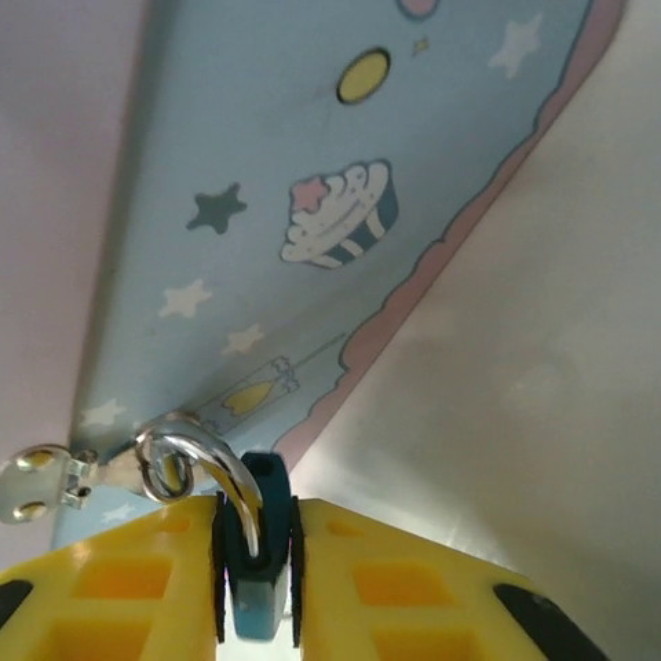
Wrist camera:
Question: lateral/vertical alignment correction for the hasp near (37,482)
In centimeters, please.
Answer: Slide 3.3 centimeters to the left and 1.7 centimeters up.

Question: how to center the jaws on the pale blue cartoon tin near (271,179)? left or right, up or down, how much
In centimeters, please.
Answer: Shift it 0.1 centimeters to the right and 6.1 centimeters up.

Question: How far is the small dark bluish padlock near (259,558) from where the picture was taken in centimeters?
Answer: Approximately 7.9 centimeters.

